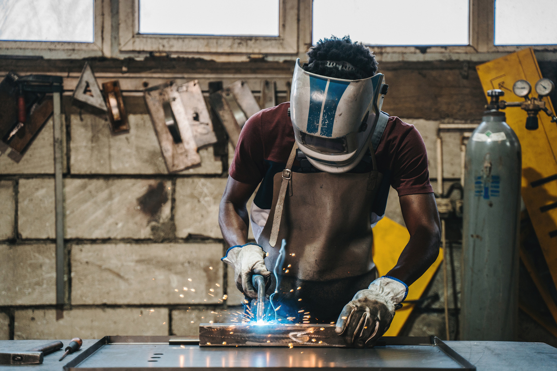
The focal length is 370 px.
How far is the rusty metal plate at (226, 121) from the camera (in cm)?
252.7
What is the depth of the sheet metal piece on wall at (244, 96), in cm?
253.9
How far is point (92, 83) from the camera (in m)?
2.50
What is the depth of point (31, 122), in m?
2.49
